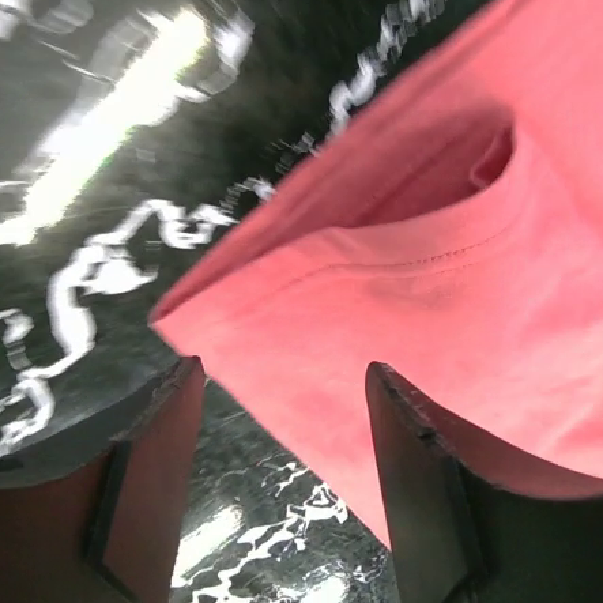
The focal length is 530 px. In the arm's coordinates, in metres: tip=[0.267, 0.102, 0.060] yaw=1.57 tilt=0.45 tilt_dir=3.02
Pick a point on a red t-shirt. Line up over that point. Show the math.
Red t-shirt: at (504, 236)
Where the gripper would land: (278, 304)
Gap right in the image ~ 0.076 m
Gap up in the image ~ 0.027 m
Image right, in the arm's axes = (cos(yaw), sin(yaw)) = (cos(1.57), sin(1.57)) = (0.001, 1.000)
Image up, in the arm's axes = (-sin(yaw), cos(yaw)) = (-1.000, 0.001)
Move = gap right * image right + gap up * image up = 0.076 * (0.001, 1.000) + 0.027 * (-1.000, 0.001) = (-0.027, 0.076) m
Target = tip + move = (0.267, 0.102) + (-0.027, 0.076) = (0.240, 0.178) m
Distance to move = sqrt((-0.027)**2 + 0.076**2) = 0.081 m
Lined up to begin with (within 0.02 m)? 0.081 >= 0.02, so no
